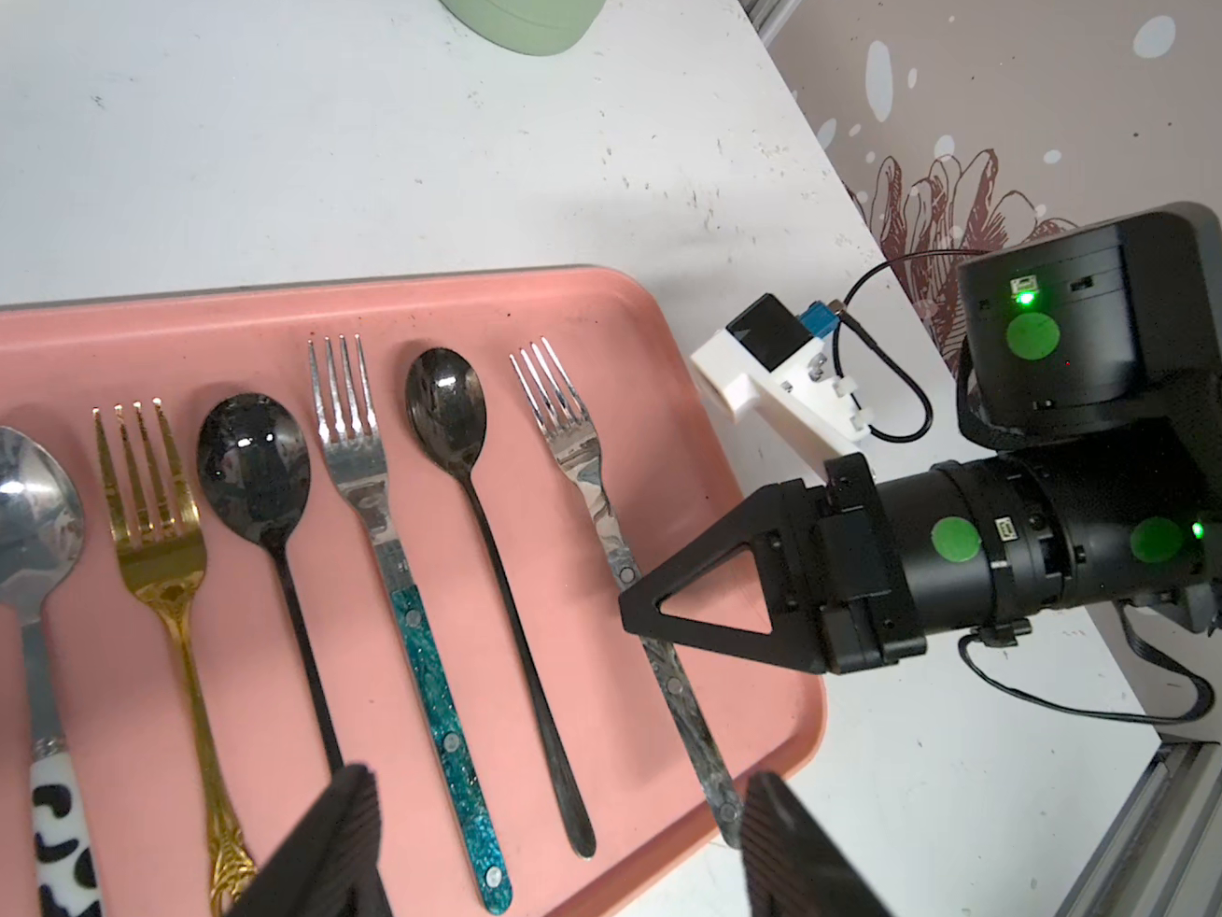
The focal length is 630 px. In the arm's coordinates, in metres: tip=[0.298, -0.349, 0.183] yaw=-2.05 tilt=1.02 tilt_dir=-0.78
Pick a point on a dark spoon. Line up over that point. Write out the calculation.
Dark spoon: at (442, 394)
Spot straight below the gripper: (364, 791)
Gap right in the picture ≈ 0.009 m
Gap up in the picture ≈ 0.148 m
Picture right, in the arm's axes = (cos(yaw), sin(yaw)) = (cos(-2.05), sin(-2.05)) = (-0.461, -0.887)
Picture up, in the arm's axes = (-sin(yaw), cos(yaw)) = (0.887, -0.461)
Move = gap right × picture right + gap up × picture up = 0.009 × (-0.461, -0.887) + 0.148 × (0.887, -0.461) = (0.127, -0.076) m
Target = tip + move = (0.298, -0.349) + (0.127, -0.076) = (0.425, -0.425) m
Length of the move = √(0.127² + (-0.076)²) = 0.148 m
Lined up already (within 0.02 m)? 0.148 ≥ 0.02, so no
